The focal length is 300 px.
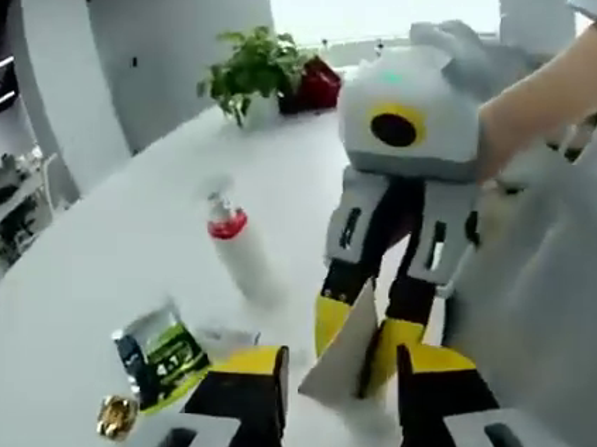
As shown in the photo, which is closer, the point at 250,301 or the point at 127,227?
the point at 250,301

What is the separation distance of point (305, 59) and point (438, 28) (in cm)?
94.6

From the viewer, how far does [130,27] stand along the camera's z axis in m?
2.395

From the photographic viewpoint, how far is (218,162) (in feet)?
2.659

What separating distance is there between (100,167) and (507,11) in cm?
368.7

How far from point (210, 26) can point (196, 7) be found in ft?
0.867

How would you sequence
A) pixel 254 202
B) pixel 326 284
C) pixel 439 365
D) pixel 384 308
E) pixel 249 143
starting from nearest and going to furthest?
pixel 439 365
pixel 326 284
pixel 384 308
pixel 254 202
pixel 249 143

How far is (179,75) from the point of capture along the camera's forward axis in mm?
2616

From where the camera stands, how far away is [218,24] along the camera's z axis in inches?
86.62

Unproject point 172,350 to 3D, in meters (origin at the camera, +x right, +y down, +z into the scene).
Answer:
(-0.167, 0.166, 0.343)

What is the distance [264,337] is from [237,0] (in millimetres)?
2692

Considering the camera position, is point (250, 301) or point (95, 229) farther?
point (95, 229)

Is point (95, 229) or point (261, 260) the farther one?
point (95, 229)

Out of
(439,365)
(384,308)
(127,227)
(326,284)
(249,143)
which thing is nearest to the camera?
(439,365)

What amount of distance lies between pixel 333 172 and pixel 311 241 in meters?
0.211

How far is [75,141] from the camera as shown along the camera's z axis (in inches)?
82.63

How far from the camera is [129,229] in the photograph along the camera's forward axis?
634mm

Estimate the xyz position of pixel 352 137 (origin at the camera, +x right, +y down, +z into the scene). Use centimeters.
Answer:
(2.9, -4.7, 15.6)

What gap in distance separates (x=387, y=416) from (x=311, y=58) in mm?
1057

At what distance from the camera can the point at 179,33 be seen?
2.328 meters

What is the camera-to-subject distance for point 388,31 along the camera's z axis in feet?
6.123

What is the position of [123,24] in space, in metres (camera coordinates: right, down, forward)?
(-2.055, -2.181, 2.391)

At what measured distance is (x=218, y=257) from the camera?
479 millimetres
